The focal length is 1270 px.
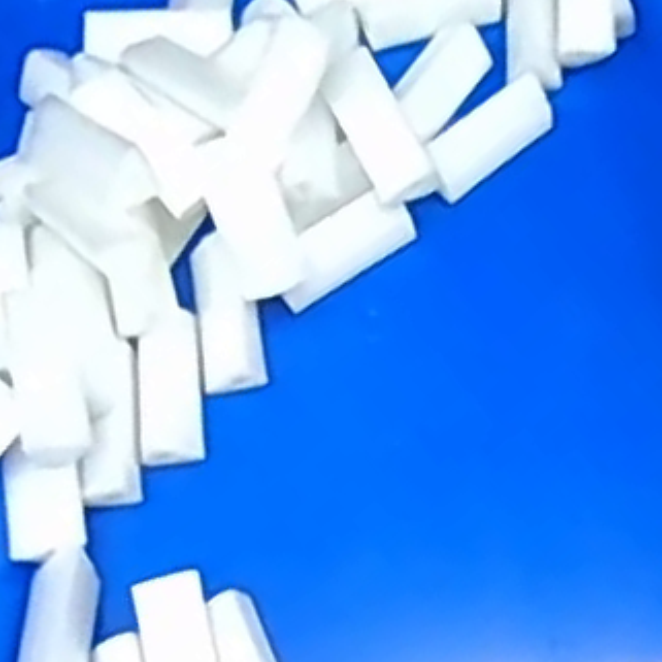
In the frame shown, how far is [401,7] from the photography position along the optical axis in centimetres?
42.4

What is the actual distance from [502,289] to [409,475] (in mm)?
62

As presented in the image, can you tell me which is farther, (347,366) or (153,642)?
(347,366)

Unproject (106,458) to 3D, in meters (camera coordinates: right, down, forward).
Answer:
(-0.061, 0.035, 0.351)

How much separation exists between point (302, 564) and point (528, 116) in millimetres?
157

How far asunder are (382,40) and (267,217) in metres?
0.091

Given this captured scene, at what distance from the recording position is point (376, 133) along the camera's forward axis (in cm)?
37.9

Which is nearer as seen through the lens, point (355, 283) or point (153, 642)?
point (153, 642)

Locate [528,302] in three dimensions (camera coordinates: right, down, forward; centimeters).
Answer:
(5.9, -0.9, 37.6)

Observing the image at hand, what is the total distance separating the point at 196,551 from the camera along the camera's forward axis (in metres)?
0.358

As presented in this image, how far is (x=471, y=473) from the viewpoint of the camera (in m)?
0.371

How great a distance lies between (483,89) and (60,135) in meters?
0.137

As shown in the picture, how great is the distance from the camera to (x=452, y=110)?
413mm

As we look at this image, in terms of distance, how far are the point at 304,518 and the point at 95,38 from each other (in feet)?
0.528

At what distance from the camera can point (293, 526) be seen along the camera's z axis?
0.366 meters

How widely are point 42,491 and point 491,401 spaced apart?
130 mm

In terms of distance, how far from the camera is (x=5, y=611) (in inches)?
13.19

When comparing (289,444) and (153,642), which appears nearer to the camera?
(153,642)

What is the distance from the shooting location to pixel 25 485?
1.141 ft

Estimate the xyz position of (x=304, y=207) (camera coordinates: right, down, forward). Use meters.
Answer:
(-0.008, -0.035, 0.370)

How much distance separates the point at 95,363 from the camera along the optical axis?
0.357 m
